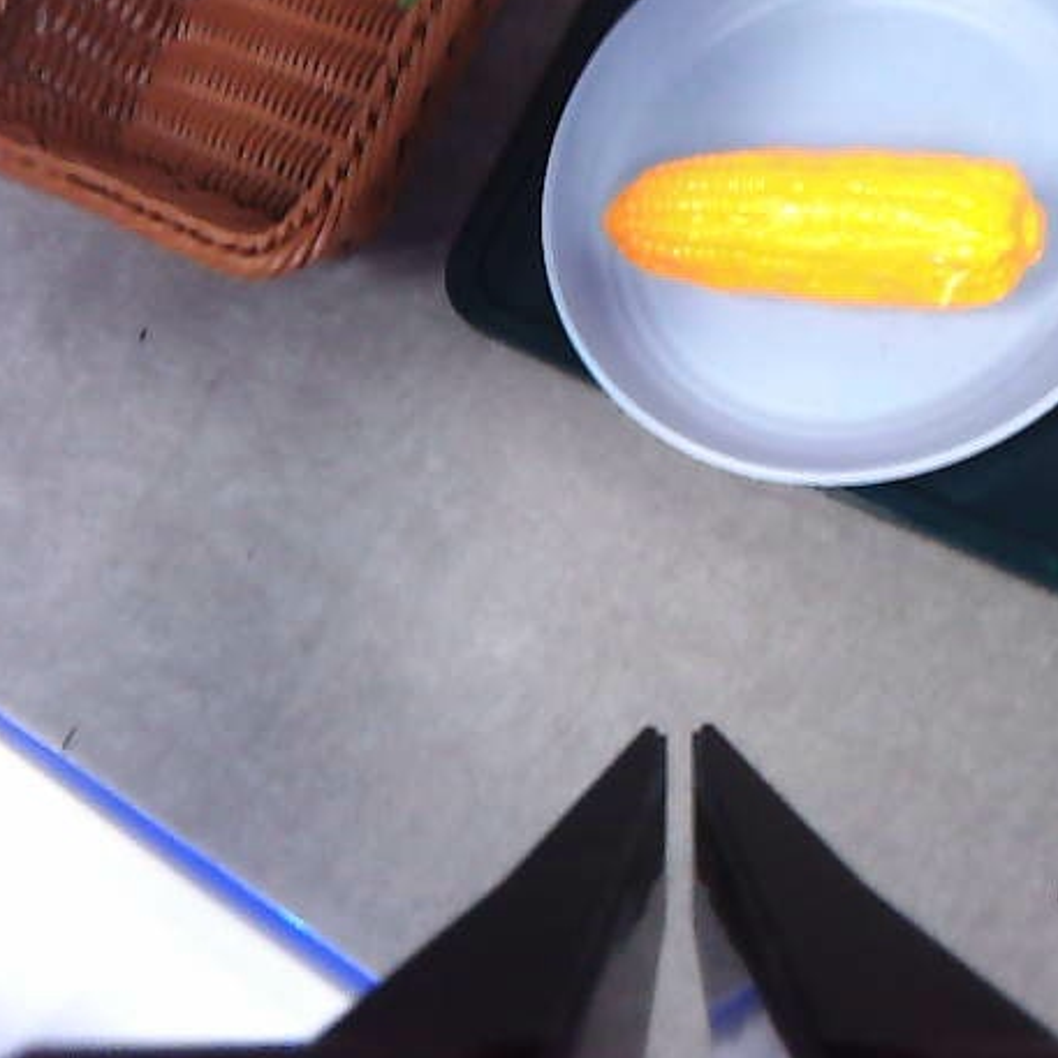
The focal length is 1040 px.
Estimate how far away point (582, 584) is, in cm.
35.2
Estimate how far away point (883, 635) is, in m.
0.325
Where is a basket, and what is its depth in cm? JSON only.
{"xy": [193, 93], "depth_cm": 43.1}
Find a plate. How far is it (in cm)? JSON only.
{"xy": [679, 93], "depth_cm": 36.9}
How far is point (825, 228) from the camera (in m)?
0.308
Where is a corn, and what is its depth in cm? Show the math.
Position in the image: (829, 228)
Opposite edges: (603, 217), (1042, 235)
Size in the image = √((1042 − 603)² + (235 − 217)²) = 439 px
Physical size ≈ 13.7 cm
Distance = focal length × physical size ÷ size in the image = 1040 × 13.7 ÷ 439 = 32.5 cm
